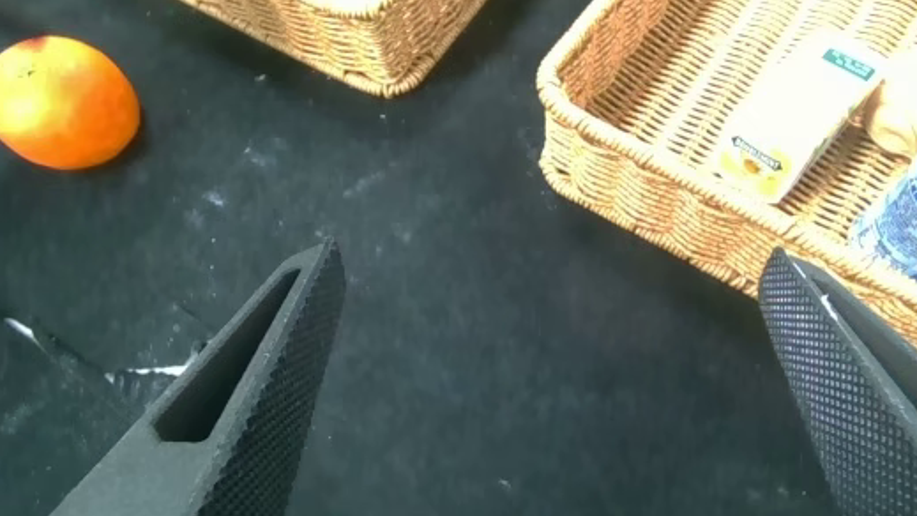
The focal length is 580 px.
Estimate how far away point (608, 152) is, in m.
0.262
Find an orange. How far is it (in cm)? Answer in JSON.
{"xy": [59, 103], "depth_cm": 31.4}
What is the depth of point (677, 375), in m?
0.276
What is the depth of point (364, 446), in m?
0.275
